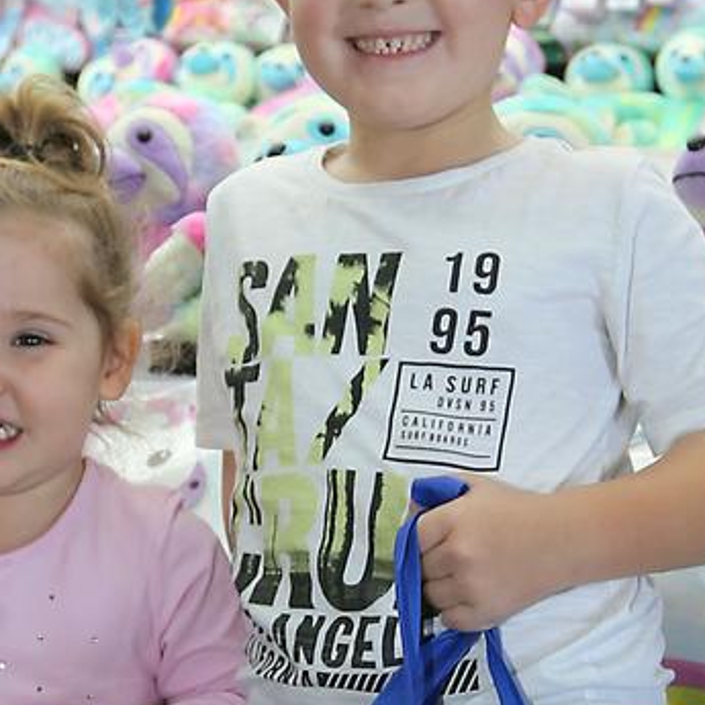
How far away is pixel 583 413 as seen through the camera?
878 millimetres

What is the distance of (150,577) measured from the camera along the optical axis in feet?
3.25

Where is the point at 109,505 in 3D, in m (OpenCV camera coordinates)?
(-0.16, 0.10, 1.01)

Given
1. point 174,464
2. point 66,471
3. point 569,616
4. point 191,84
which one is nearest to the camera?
point 569,616

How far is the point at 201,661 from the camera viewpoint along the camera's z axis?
99 centimetres

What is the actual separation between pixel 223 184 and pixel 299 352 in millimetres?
162

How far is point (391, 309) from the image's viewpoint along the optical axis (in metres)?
0.90

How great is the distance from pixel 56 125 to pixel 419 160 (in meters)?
0.30

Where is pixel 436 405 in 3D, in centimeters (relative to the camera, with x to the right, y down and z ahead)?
(5, 3, 88)

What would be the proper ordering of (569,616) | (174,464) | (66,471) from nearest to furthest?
(569,616)
(66,471)
(174,464)

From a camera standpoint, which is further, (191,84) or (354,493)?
(191,84)

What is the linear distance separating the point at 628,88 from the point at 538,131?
0.81m

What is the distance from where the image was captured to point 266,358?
0.94 meters

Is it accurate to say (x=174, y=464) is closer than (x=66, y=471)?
No

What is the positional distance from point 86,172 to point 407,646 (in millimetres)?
484

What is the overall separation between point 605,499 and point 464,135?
10.0 inches

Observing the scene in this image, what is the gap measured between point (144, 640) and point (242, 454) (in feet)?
0.44

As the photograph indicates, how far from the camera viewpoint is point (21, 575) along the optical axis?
3.19 ft

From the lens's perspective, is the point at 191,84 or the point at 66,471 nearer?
the point at 66,471

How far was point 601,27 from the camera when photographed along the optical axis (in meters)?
2.88

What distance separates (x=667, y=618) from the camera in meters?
1.40

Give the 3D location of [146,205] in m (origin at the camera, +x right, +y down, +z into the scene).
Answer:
(-0.27, -0.19, 2.13)

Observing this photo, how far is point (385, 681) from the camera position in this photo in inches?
34.2
